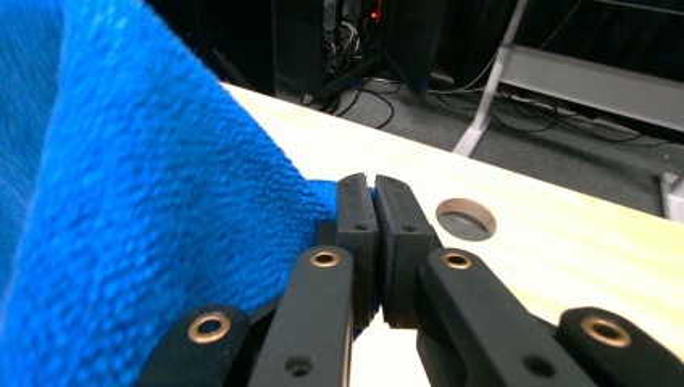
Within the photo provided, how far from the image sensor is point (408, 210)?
0.286 feet

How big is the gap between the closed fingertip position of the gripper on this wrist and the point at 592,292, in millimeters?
221

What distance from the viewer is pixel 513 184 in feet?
1.066

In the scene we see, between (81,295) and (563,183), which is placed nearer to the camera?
(81,295)

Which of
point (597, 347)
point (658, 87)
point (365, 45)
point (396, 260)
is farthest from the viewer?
point (365, 45)

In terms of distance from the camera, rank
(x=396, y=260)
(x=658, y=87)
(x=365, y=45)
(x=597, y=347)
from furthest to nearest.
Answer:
(x=365, y=45)
(x=658, y=87)
(x=396, y=260)
(x=597, y=347)

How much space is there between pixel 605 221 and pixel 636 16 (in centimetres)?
158.0

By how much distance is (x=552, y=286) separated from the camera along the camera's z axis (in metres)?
0.245

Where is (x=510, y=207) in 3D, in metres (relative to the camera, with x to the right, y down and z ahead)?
(0.146, 0.012, 0.302)

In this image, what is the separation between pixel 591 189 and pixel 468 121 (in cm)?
56.7

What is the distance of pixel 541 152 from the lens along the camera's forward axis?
1475 millimetres

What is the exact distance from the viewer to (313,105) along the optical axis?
1.658 m

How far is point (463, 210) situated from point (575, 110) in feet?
5.721

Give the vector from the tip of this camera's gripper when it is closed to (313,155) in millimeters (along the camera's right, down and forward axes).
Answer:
(-36, -44, 234)

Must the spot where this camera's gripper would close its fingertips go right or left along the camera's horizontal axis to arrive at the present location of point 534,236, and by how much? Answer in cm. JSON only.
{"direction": "right", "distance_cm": 14.6}

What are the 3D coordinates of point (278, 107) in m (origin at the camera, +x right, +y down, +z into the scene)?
(-0.074, -0.102, 0.414)

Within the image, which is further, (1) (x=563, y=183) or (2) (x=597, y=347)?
(1) (x=563, y=183)

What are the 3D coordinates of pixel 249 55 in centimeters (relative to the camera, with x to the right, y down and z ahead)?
(-37.9, -56.6, 143.8)

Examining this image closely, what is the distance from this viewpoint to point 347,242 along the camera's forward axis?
0.259 ft

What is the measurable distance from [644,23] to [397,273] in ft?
6.092

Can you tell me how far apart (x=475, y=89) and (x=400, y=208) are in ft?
6.109

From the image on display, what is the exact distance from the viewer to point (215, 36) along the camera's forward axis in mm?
1357

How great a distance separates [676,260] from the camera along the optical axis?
0.875 ft

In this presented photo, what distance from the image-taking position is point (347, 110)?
165.4 cm

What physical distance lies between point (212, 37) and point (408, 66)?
2.730 ft

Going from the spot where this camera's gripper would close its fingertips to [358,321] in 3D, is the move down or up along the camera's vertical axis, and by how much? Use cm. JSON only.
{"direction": "down", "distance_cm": 2.4}

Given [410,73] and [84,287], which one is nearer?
[84,287]
